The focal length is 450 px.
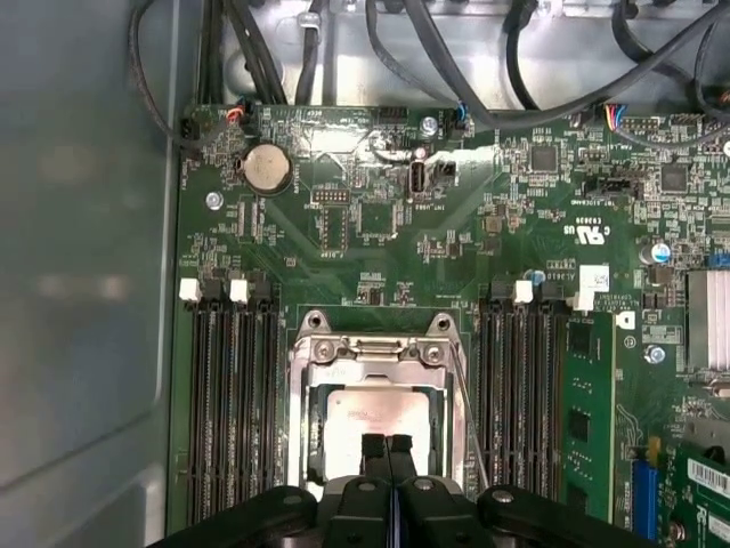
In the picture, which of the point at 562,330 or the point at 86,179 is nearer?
the point at 86,179

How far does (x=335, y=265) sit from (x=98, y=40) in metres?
0.116

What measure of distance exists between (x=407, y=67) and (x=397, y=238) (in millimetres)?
85

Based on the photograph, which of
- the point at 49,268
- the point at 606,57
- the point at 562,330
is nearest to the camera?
the point at 49,268

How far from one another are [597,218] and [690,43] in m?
0.089

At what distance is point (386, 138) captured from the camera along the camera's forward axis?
20.2cm

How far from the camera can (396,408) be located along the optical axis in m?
0.188

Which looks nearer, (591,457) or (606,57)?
(591,457)

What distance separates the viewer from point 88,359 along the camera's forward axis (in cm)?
14.3

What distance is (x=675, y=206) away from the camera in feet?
0.654

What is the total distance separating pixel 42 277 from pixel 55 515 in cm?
6.9

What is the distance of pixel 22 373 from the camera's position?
0.115 metres

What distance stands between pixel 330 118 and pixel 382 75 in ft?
0.125

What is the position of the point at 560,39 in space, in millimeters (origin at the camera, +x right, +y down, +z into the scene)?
(96, -116, 218)

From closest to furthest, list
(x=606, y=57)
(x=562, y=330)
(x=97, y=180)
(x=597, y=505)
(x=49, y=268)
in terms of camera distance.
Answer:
(x=49, y=268) < (x=97, y=180) < (x=597, y=505) < (x=562, y=330) < (x=606, y=57)

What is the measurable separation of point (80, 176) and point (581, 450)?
0.202m

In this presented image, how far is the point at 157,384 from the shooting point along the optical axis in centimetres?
19.1

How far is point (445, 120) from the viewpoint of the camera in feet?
0.662

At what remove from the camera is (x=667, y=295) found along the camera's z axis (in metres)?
0.197

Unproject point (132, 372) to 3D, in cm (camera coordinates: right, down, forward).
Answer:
(-8.7, 3.5, 17.0)

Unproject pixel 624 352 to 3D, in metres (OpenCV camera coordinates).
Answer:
(0.115, 0.032, 0.197)

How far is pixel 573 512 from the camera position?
100 millimetres

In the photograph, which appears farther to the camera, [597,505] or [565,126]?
[565,126]
